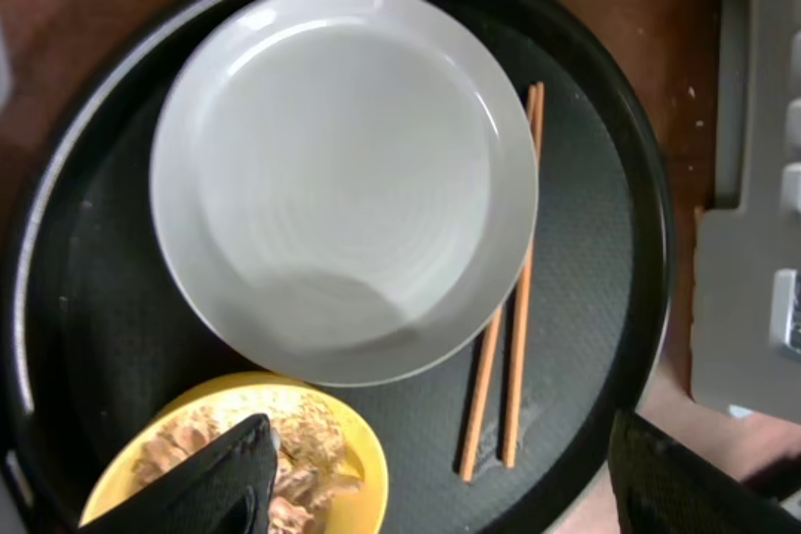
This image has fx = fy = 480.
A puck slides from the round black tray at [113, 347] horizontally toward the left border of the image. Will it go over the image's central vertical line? no
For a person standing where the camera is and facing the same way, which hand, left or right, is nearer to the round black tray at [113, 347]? left
